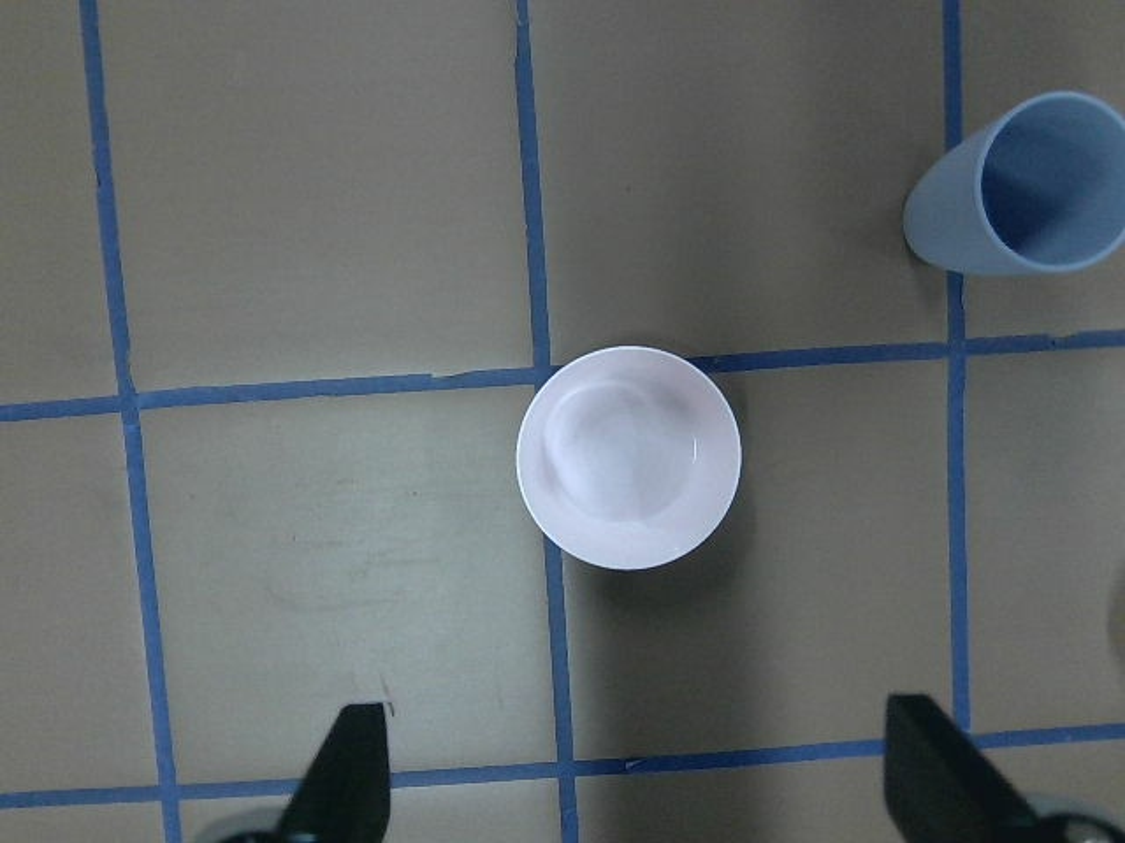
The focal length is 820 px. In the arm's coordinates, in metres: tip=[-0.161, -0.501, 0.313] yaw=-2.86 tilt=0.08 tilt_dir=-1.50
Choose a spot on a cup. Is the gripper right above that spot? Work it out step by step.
Cup: pixel (1025, 201)
Spot straight below the gripper: (584, 501)
Error right in the picture ≈ 0.237 m
Error up in the picture ≈ 0.161 m
Picture right, in the arm's axes = (cos(yaw), sin(yaw)) = (cos(-2.86), sin(-2.86)) = (-0.961, -0.278)
Picture up, in the arm's axes = (-sin(yaw), cos(yaw)) = (0.278, -0.961)
Move = error right × picture right + error up × picture up = 0.237 × (-0.961, -0.278) + 0.161 × (0.278, -0.961) = (-0.183, -0.221) m
Target = tip + move = (-0.161, -0.501) + (-0.183, -0.221) = (-0.344, -0.722) m
Length of the move = √((-0.183)² + (-0.221)²) = 0.287 m
Lined up (within 0.02 m)? 0.287 ≥ 0.02, so no
